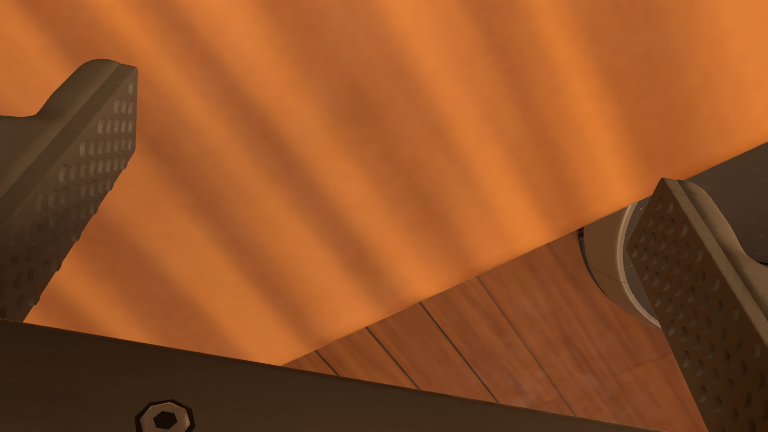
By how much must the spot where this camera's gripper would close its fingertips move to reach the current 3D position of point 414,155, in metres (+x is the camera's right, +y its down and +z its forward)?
(0.009, -0.013, 0.130)

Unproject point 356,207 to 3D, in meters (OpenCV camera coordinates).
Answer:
(-0.012, -0.004, 0.296)

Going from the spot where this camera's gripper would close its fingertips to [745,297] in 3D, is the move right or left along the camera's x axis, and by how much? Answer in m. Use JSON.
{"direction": "right", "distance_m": 0.058}

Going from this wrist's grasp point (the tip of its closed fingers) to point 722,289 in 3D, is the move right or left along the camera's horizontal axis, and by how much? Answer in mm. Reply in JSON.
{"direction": "right", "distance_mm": 56}

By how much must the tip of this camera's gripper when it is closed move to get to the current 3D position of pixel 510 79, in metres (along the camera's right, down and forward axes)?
(0.044, -0.039, 0.111)

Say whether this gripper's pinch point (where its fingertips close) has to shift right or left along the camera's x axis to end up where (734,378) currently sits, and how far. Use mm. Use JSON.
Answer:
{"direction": "right", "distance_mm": 54}

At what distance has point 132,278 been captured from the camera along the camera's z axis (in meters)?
0.320

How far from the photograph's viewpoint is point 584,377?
1.657 m

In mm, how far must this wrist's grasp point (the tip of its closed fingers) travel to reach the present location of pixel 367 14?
116

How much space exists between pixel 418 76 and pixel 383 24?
0.024 metres

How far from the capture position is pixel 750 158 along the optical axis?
1.040m

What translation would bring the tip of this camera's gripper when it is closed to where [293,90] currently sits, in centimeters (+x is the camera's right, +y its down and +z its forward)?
(-3.8, -3.6, 11.5)

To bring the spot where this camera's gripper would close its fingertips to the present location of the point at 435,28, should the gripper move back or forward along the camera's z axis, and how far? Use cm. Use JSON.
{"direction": "forward", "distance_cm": 10.1}

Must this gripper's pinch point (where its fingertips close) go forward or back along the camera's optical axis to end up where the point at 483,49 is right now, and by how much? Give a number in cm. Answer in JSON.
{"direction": "forward", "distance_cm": 10.5}

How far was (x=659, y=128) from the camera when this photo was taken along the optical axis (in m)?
0.273

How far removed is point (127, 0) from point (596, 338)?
4.906 ft

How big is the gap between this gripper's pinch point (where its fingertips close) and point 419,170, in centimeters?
13.4

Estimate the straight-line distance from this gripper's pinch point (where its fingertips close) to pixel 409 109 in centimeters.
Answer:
12.2

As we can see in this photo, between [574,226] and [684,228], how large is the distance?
164 millimetres

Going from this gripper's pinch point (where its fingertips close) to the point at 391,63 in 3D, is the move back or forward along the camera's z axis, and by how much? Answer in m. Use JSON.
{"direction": "forward", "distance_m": 0.109}
